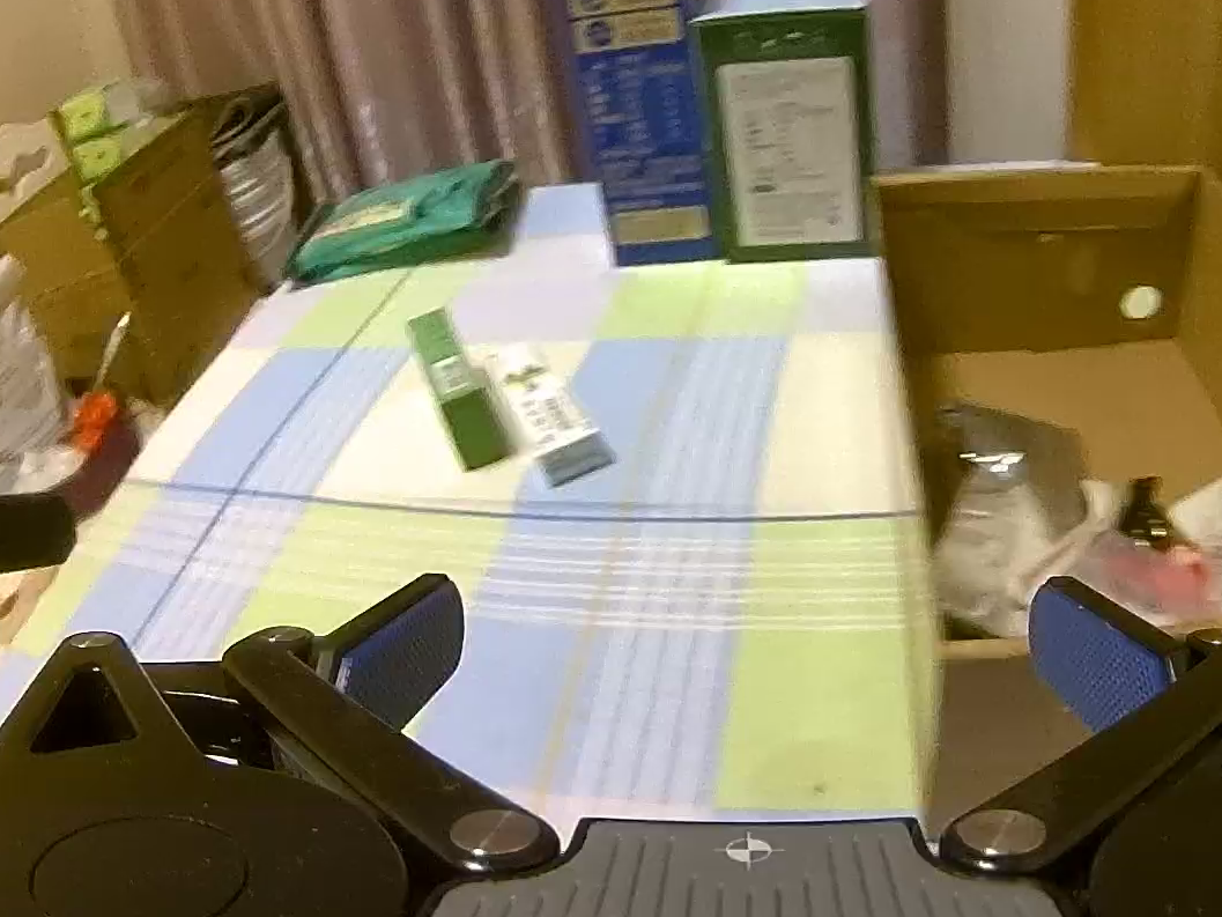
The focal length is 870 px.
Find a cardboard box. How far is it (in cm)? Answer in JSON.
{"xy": [784, 42], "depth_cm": 58.2}
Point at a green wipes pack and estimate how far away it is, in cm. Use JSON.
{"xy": [444, 214], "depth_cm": 74.0}
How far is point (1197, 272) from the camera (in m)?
0.50
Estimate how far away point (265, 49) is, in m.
1.59
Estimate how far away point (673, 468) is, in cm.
51.0
